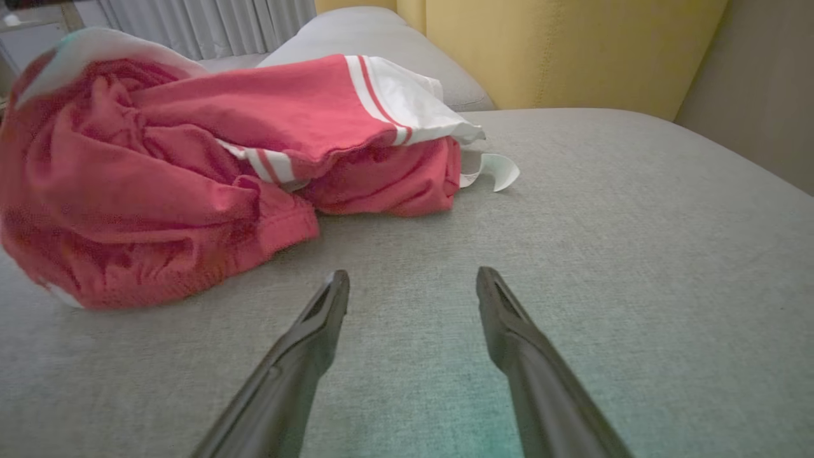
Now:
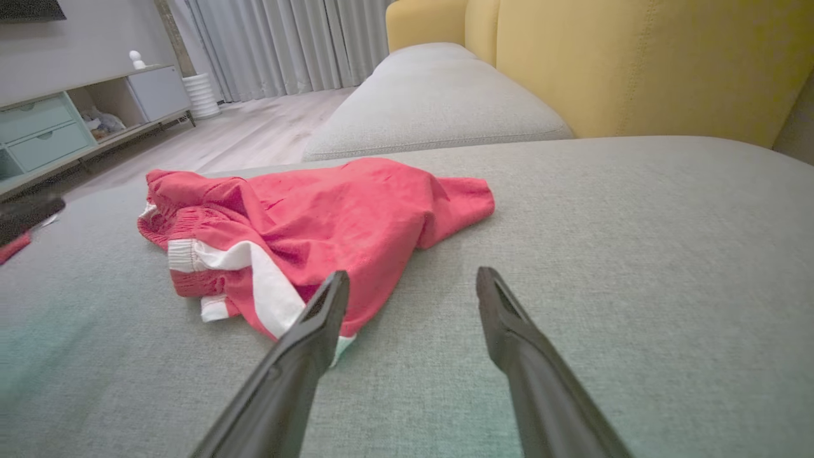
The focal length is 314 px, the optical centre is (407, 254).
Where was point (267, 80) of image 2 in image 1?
[178, 42]
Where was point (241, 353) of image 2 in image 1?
[58, 378]
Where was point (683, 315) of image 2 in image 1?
[568, 295]
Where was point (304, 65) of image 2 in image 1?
[221, 25]
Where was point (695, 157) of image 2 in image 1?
[598, 129]
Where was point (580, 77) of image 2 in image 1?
[500, 46]
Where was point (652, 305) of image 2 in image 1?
[538, 285]
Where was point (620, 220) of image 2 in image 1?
[518, 194]
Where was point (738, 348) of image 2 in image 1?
[620, 329]
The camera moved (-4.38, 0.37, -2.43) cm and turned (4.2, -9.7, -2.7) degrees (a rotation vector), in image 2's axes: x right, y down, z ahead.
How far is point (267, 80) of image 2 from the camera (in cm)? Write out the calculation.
In image 1: (178, 42)
Lens distortion: too large to triangulate
Estimated depth ≈ 347.5 cm
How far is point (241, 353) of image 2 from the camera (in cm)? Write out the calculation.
In image 1: (58, 378)
Lens distortion: too large to triangulate
Estimated depth ≈ 18.6 cm
